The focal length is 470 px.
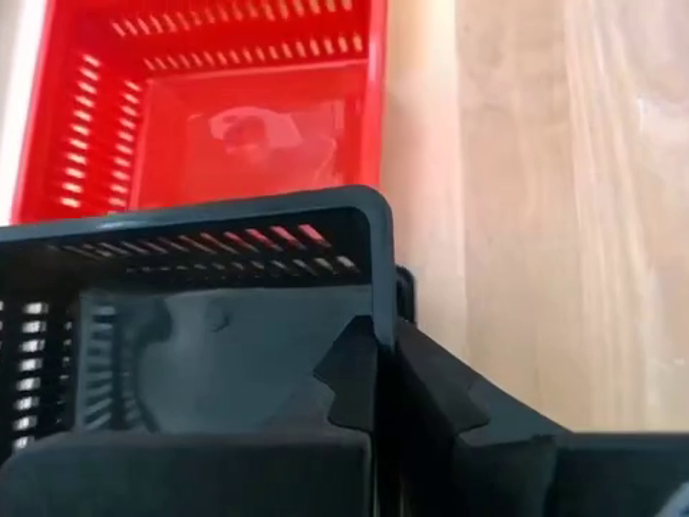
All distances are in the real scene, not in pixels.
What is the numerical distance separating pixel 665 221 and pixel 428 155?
0.101 meters

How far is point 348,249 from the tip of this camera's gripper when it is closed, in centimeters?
2.6

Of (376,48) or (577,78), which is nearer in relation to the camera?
(376,48)

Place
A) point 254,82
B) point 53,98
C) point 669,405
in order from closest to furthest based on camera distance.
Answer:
point 669,405, point 53,98, point 254,82

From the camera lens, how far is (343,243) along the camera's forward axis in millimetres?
117

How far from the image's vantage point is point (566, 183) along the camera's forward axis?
0.201 metres

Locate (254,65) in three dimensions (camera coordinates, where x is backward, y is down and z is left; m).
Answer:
(-0.234, -0.097, 0.045)

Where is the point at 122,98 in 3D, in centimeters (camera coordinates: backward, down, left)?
(-23.6, -8.2, 11.4)

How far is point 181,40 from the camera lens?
0.728 ft

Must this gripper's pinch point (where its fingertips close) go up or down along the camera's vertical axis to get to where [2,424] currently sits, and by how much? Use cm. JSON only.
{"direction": "down", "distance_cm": 3.4}

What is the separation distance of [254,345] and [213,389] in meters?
0.021

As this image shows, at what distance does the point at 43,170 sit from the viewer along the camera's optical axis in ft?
0.644

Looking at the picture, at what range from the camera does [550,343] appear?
191 mm

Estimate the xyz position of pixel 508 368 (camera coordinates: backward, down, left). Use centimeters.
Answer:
(-19.3, 4.5, -6.8)

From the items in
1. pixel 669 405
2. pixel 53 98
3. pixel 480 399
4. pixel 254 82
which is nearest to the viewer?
pixel 480 399

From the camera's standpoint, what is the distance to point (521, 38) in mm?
216

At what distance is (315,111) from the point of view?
8.99 inches

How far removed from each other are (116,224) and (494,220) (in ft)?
0.498

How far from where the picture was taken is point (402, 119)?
223mm

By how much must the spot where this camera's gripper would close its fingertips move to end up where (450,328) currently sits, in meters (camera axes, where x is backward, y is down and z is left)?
(-0.092, 0.010, -0.037)

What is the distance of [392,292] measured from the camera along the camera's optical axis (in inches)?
3.66

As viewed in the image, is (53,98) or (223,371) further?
(53,98)

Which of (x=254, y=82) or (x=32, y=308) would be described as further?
(x=254, y=82)

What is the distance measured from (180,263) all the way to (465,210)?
0.127 m

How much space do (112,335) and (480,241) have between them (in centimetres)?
15.2

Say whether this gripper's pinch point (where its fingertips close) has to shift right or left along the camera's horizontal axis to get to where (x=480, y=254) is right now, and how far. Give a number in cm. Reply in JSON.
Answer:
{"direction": "right", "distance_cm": 5.1}

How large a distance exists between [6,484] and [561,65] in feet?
0.782
